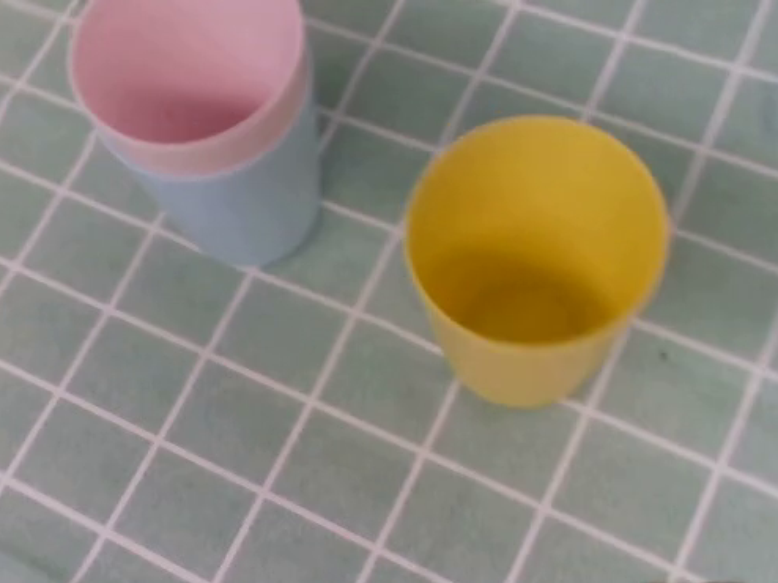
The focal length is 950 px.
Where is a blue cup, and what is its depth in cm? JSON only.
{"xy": [238, 199], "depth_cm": 33.7}
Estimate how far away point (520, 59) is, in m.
0.41
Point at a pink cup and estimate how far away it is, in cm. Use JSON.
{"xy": [189, 70], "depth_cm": 35.4}
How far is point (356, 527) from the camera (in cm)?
35.6
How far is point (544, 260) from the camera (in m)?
0.36
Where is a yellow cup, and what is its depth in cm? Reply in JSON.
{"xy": [537, 251], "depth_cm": 35.7}
